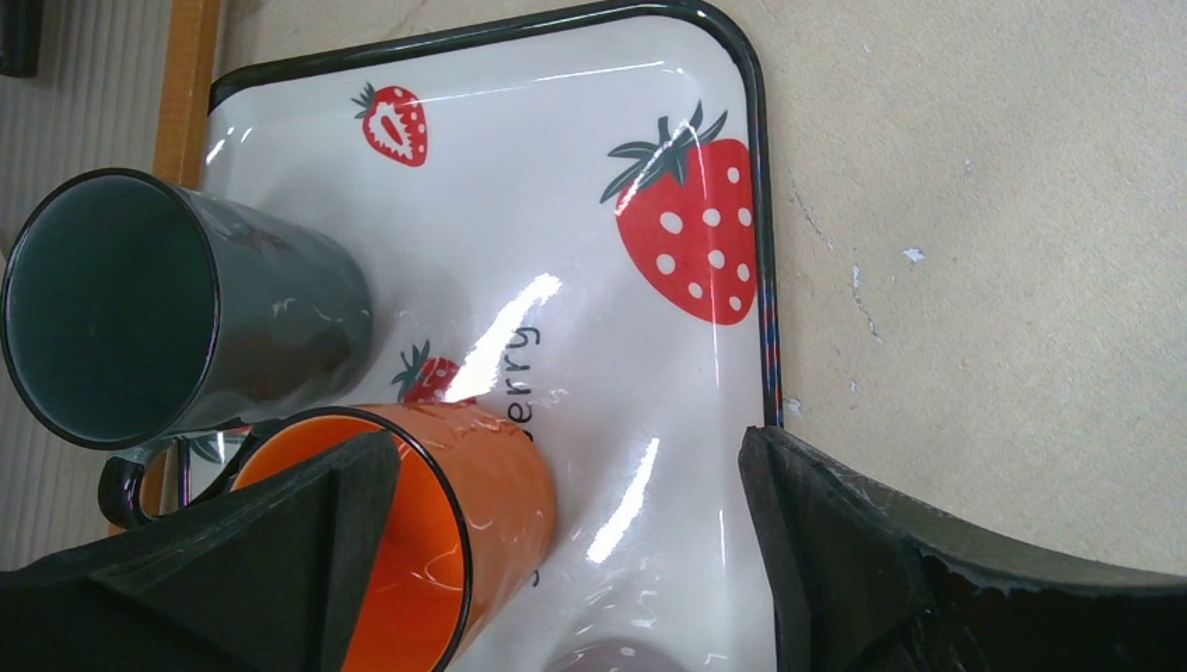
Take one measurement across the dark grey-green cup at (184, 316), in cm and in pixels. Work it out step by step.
Real size ≈ 8.1 cm
Edge pixels: (158, 180), (206, 430)
Size in the image = √((206 - 158)² + (430 - 180)²) = 255 px
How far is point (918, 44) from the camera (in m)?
0.223
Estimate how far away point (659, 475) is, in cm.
23.6
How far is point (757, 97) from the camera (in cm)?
21.9
